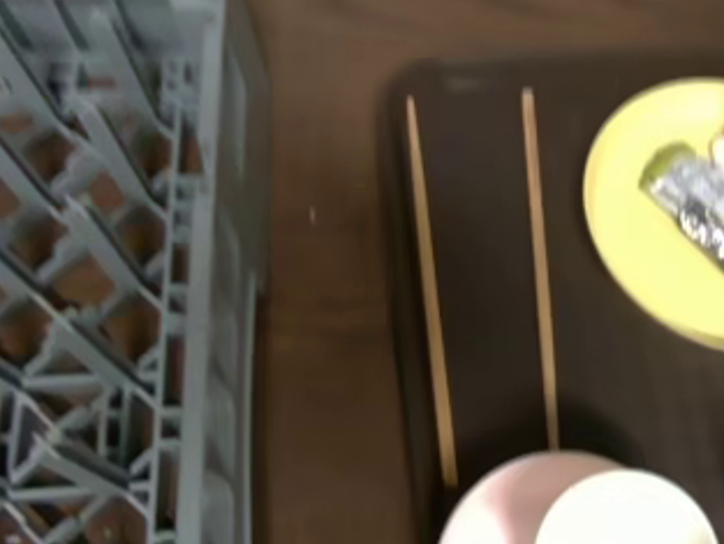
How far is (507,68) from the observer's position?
1.593 ft

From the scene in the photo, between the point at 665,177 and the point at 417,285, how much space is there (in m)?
0.163

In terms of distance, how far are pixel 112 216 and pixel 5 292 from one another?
66 millimetres

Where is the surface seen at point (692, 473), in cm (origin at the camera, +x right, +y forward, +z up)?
(17.4, 36.8, -10.6)

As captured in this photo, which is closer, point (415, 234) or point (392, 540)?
point (392, 540)

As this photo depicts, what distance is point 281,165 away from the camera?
47.0cm

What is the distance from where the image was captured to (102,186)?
45.9cm

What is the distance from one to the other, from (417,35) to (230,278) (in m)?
0.240

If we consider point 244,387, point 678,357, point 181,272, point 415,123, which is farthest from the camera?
point 415,123

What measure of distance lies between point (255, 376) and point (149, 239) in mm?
100

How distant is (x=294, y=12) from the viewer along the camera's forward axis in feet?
1.716

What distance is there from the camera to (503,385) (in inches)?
15.60

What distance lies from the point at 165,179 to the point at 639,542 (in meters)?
0.319

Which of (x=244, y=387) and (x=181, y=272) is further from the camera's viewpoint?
(x=181, y=272)

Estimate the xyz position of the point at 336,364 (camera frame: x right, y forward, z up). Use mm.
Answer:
(-12, 410, -50)

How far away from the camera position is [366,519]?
0.372m

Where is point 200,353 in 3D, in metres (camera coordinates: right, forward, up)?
(-0.062, 0.312, -0.032)

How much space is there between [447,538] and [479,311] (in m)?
0.136

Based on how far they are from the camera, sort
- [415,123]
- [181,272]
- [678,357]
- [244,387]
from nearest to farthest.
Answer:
[244,387] → [678,357] → [181,272] → [415,123]

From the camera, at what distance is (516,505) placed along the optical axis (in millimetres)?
341

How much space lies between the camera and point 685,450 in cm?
37.4

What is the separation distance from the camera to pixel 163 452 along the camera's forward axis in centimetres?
38.1

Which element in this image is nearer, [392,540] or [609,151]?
[392,540]
